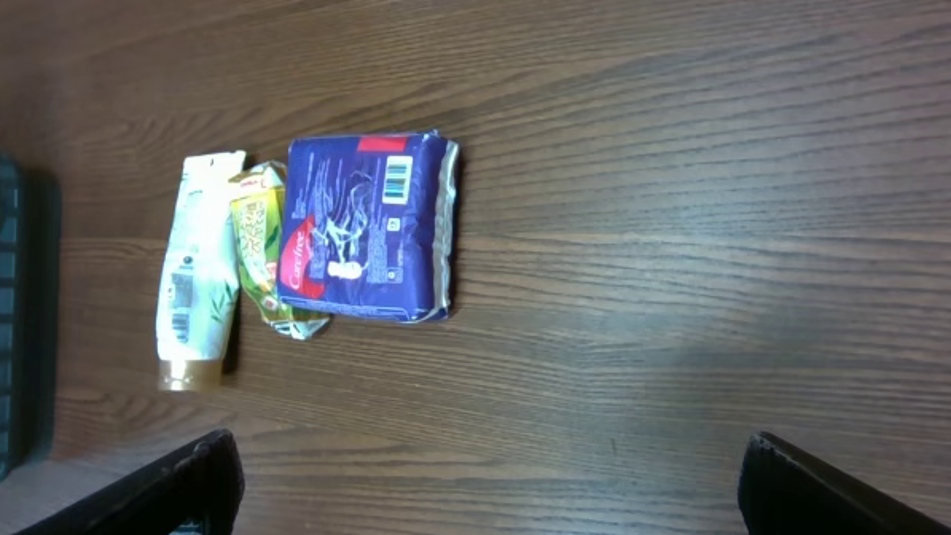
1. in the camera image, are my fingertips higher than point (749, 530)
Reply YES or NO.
YES
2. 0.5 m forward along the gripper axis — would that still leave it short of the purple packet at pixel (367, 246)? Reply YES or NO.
NO
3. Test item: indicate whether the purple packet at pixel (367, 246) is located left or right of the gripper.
left
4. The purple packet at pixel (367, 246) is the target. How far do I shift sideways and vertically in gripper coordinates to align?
left by 0.084 m, down by 0.061 m
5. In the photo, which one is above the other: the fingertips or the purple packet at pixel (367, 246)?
the purple packet at pixel (367, 246)
